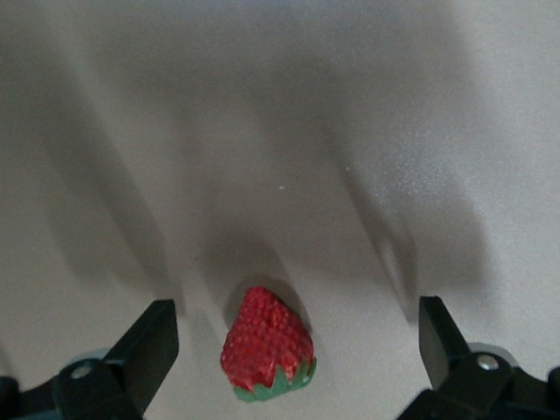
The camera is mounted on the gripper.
**Question:** Not the length, the width: how wide is the strawberry? (Unit: centimetres) Tell me briefly.
**Answer:** 3.1 cm

